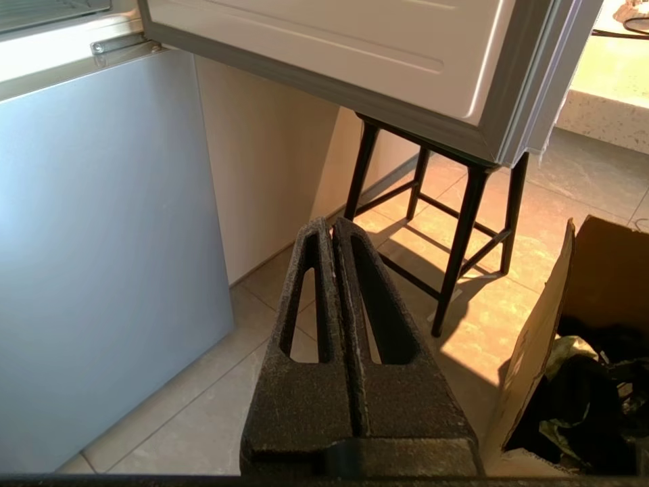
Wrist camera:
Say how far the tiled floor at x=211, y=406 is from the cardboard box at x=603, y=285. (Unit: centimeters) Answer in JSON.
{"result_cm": 96.9}
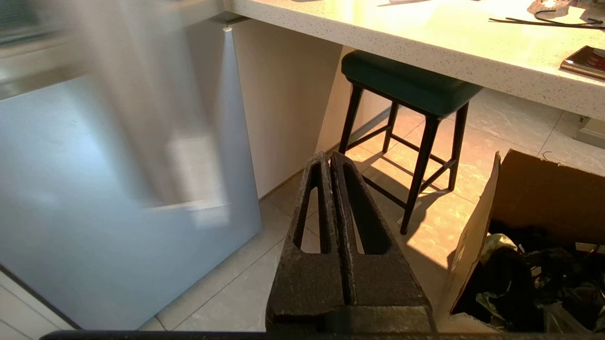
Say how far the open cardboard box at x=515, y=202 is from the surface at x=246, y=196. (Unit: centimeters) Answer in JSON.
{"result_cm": 91.0}
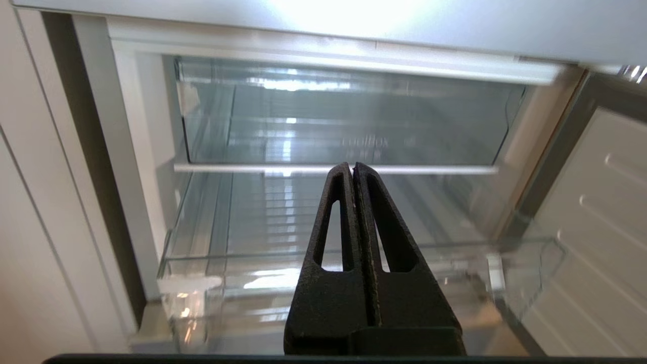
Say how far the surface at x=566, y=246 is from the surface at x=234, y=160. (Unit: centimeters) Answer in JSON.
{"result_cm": 39.4}
